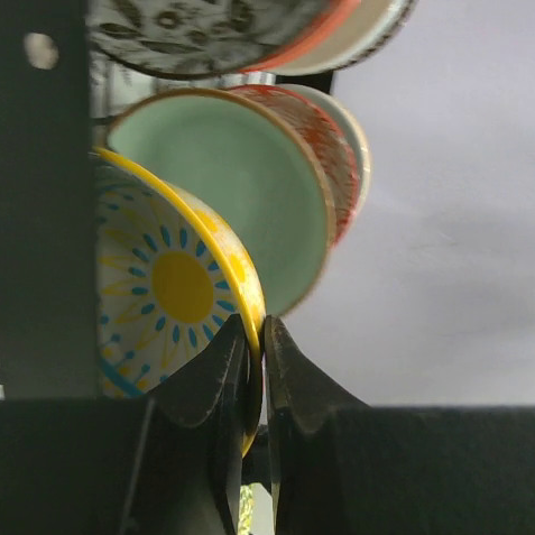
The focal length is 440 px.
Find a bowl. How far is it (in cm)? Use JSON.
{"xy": [211, 143], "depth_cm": 20.2}
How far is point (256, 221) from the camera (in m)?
0.212
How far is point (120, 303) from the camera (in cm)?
19.1
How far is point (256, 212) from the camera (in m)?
0.211
